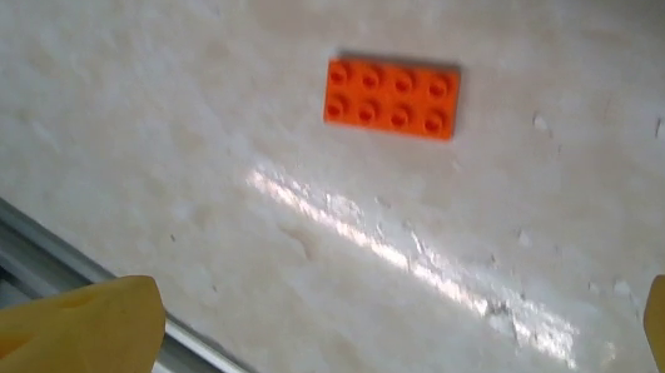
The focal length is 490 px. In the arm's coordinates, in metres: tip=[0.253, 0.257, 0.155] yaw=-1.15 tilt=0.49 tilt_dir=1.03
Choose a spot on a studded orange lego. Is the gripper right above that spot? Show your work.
Studded orange lego: pixel (373, 95)
Where the gripper would land: (492, 174)
Gap right in the image ≈ -0.054 m
Gap up in the image ≈ 0.038 m
Image right, in the arm's axes = (cos(yaw), sin(yaw)) = (cos(-1.15), sin(-1.15)) = (0.408, -0.913)
Image up, in the arm's axes = (-sin(yaw), cos(yaw)) = (0.913, 0.408)
Move = gap right × image right + gap up × image up = -0.054 × (0.408, -0.913) + 0.038 × (0.913, 0.408) = (0.013, 0.065) m
Target = tip + move = (0.253, 0.257) + (0.013, 0.065) = (0.266, 0.322) m
Length of the move = √(0.013² + 0.065²) = 0.066 m
Lined up (within 0.02 m)? 0.066 ≥ 0.02, so no
